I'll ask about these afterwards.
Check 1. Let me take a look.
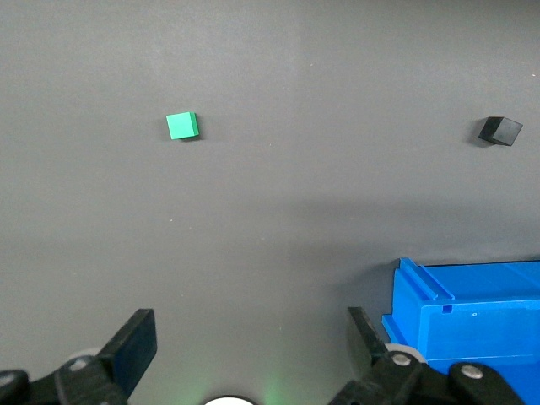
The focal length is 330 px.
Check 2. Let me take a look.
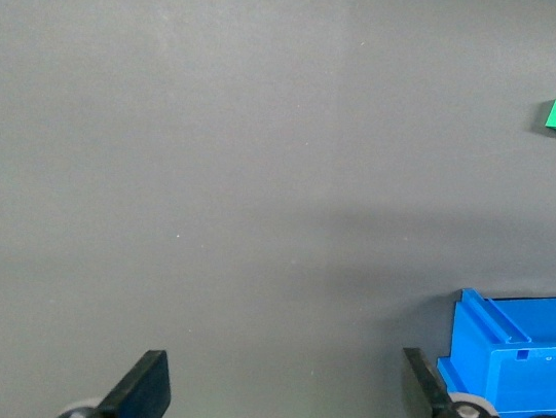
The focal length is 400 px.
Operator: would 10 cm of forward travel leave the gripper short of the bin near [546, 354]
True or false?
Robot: true
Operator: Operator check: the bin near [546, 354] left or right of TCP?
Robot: right
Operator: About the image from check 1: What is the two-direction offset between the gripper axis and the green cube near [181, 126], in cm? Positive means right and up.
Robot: -12.5, 15.1
